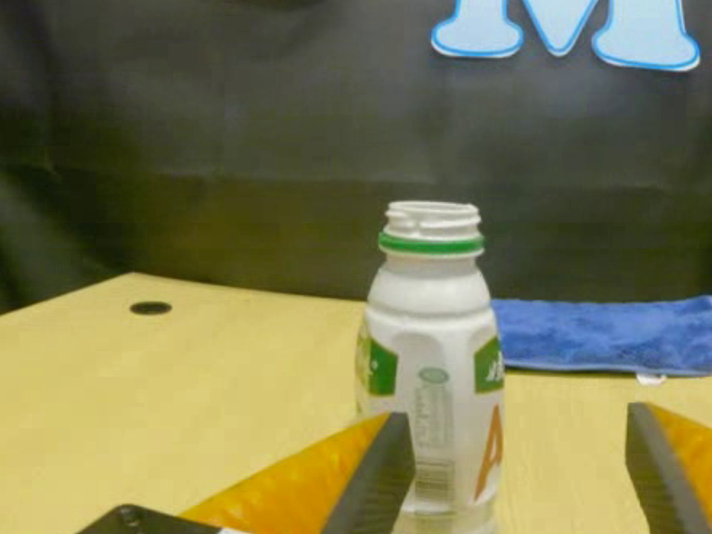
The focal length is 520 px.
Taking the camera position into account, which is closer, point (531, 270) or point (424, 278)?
point (424, 278)

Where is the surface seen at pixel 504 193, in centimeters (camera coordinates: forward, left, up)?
(62.3, -18.7, 10.5)

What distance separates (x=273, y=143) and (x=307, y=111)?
0.068 m

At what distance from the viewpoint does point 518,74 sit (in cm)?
58.3

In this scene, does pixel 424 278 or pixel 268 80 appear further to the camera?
pixel 268 80

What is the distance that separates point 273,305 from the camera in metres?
0.700

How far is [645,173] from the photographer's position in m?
0.572

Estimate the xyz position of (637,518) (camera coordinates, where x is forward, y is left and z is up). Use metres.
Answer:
(0.238, -0.147, -0.179)

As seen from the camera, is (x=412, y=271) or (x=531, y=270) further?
(x=531, y=270)

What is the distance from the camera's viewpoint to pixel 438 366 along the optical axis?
0.184 meters

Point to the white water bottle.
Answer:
(430, 393)

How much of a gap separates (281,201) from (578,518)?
57.1 cm

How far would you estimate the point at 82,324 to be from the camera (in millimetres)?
577

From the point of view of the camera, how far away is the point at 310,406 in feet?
1.392

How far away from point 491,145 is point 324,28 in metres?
0.296

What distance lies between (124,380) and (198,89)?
478mm

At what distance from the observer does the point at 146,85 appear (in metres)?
0.719

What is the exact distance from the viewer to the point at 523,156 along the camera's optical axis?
60.6cm
